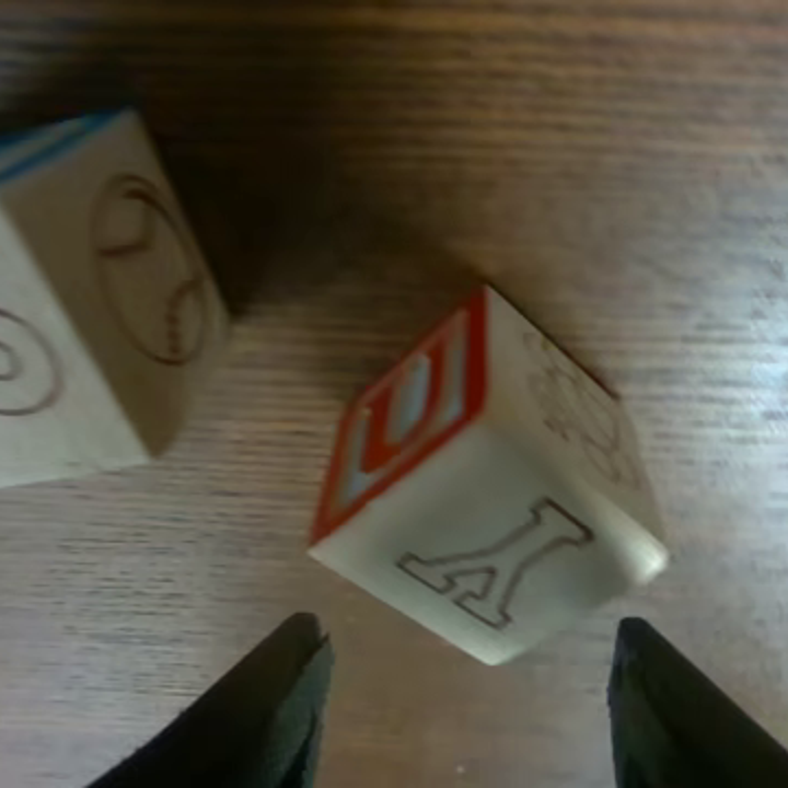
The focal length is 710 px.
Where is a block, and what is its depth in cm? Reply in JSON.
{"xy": [487, 522], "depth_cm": 7.5}
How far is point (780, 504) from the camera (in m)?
0.12
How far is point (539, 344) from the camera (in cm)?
9.3
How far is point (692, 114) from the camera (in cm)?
8.2
